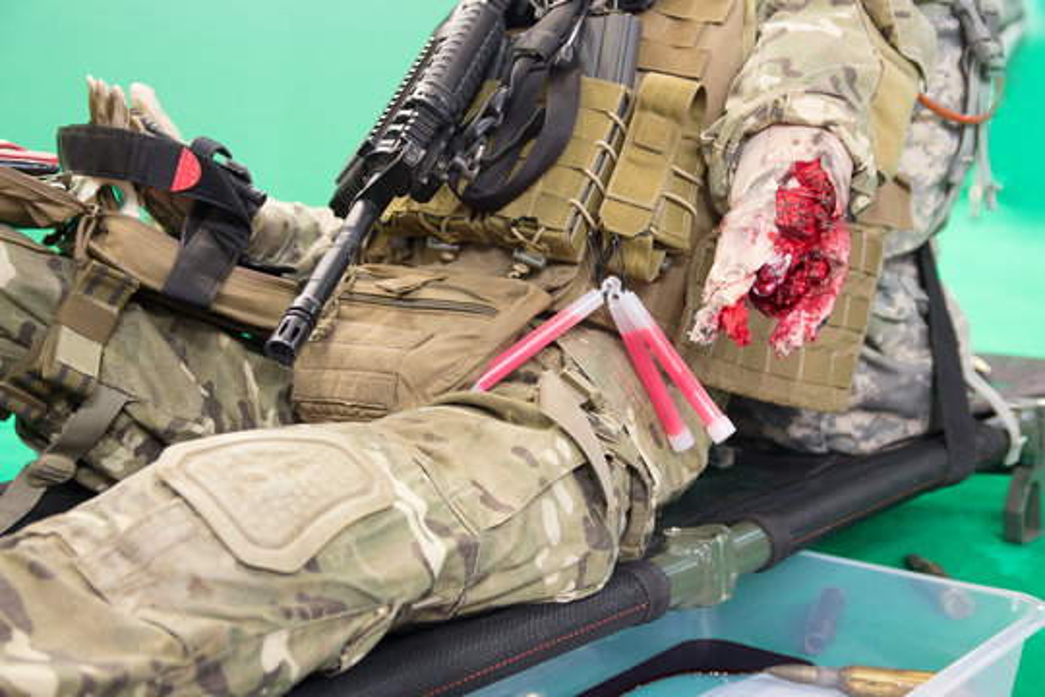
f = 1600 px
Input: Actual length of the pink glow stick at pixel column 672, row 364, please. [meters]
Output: 0.15
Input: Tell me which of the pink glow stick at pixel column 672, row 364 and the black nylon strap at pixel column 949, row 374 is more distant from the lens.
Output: black nylon strap
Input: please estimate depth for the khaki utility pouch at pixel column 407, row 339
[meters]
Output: 1.27
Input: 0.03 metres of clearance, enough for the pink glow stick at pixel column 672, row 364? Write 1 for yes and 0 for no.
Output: 1
